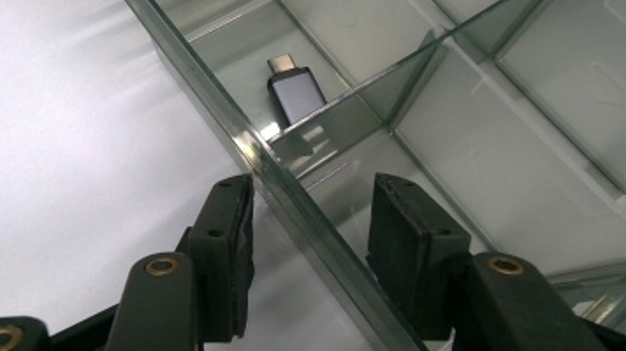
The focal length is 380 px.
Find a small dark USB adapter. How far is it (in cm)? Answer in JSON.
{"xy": [298, 97], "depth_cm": 11.4}
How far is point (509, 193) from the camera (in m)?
0.094
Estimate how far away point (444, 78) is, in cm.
8.9
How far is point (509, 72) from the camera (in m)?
0.129
